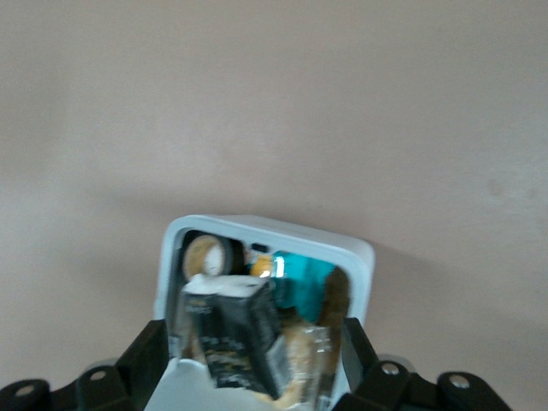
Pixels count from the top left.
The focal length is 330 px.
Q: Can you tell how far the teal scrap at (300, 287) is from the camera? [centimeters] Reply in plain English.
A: Roughly 22.8 centimeters.
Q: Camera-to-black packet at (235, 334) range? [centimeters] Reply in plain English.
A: It's roughly 20.0 centimeters from the lens.
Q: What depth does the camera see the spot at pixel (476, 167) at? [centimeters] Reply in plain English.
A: 28.1 centimeters, roughly.
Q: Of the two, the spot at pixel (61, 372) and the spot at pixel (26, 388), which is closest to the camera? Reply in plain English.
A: The spot at pixel (26, 388) is closer to the camera.
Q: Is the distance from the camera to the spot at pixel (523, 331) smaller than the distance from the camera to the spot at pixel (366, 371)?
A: no
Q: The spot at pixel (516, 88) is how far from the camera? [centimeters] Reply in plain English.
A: 27.1 centimeters.
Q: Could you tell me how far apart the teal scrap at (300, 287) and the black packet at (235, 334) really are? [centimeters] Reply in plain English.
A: That's roughly 5.5 centimeters.
